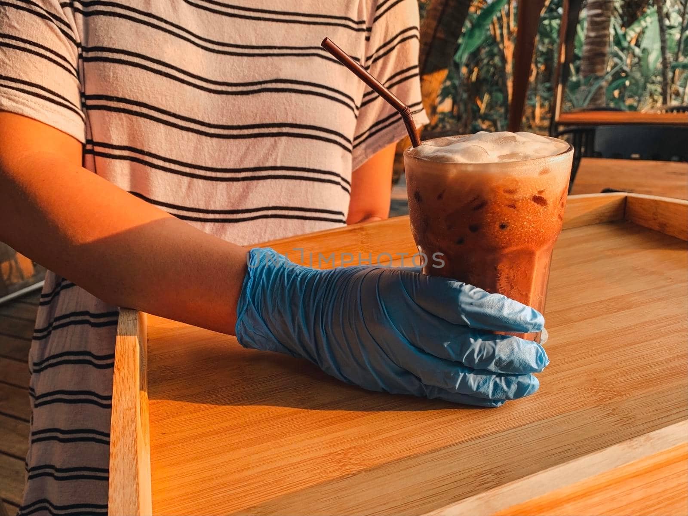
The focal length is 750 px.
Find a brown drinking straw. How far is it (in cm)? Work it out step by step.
Location: (376, 87)
Edges: (326, 38), (419, 144)
Apparent size = √((419 − 326)² + (144 − 38)²) = 141 px
Actual size ≈ 8.5 cm
Depth = focal length × actual size ÷ apparent size = 750 × 8.5 ÷ 141 = 45.2 cm
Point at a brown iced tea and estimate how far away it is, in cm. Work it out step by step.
Location: (490, 216)
Edges: (404, 158), (550, 257)
Apparent size = √((550 − 404)² + (257 − 158)²) = 176 px
Actual size ≈ 9.9 cm
Depth = focal length × actual size ÷ apparent size = 750 × 9.9 ÷ 176 = 42.2 cm
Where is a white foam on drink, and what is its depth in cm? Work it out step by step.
Location: (490, 147)
Edges: (410, 151), (567, 144)
Apparent size = √((567 − 410)² + (151 − 144)²) = 157 px
Actual size ≈ 8.8 cm
Depth = focal length × actual size ÷ apparent size = 750 × 8.8 ÷ 157 = 42.0 cm
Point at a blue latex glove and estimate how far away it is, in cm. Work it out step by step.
Location: (393, 328)
Edges: (241, 295), (547, 361)
Apparent size = √((547 − 241)² + (361 − 295)²) = 313 px
Actual size ≈ 18.1 cm
Depth = focal length × actual size ÷ apparent size = 750 × 18.1 ÷ 313 = 43.4 cm
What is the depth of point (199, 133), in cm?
66.0
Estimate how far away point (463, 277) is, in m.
0.434
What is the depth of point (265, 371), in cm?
45.9
